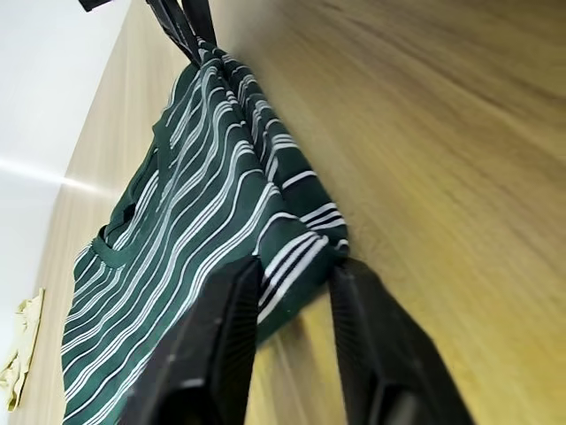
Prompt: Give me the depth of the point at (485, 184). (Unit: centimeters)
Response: Approx. 7.9 cm.

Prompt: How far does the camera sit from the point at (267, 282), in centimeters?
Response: Approx. 8.8 cm.

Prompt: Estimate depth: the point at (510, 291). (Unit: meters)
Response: Approx. 0.069 m.

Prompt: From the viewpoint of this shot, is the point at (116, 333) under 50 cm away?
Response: Yep.

